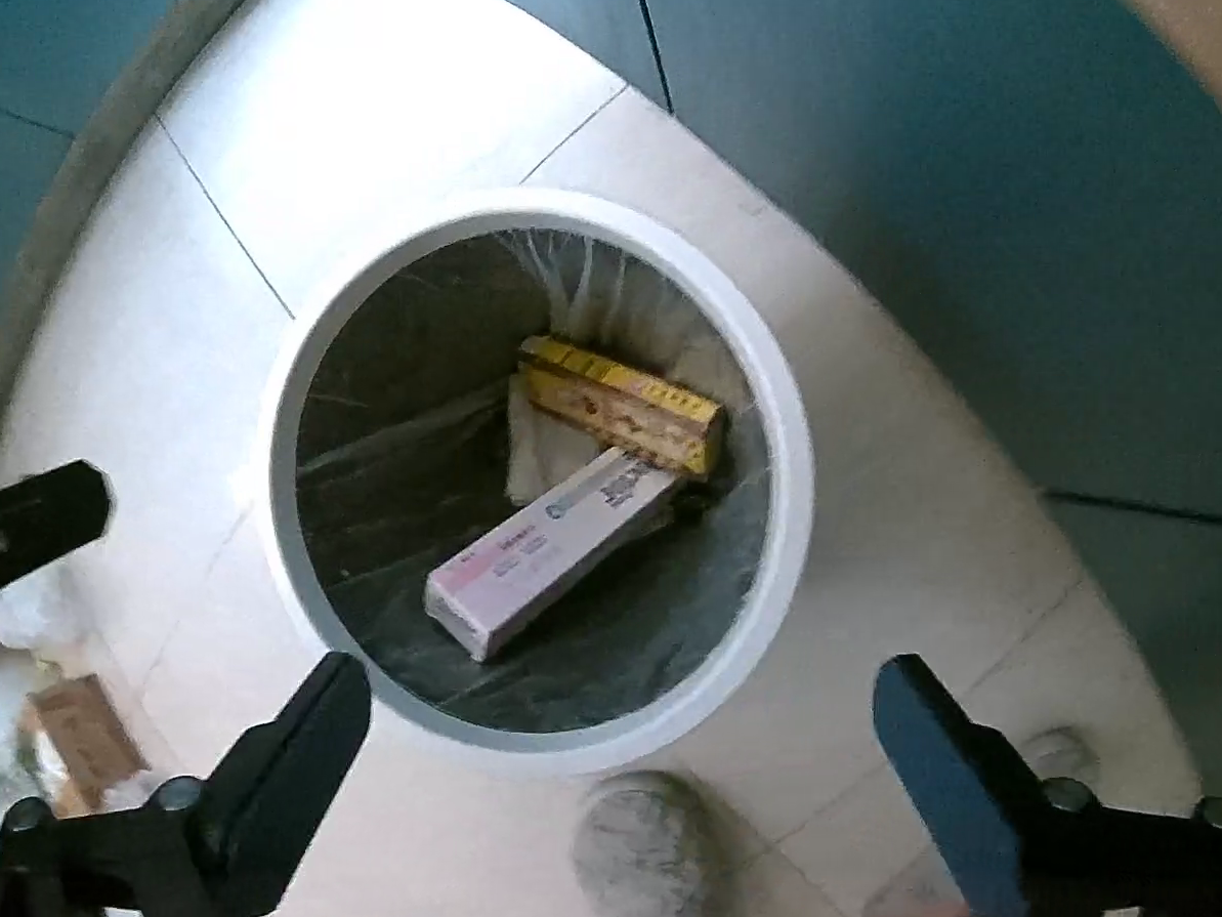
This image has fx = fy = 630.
Give the pixel coordinates of the yellow box.
=> column 626, row 402
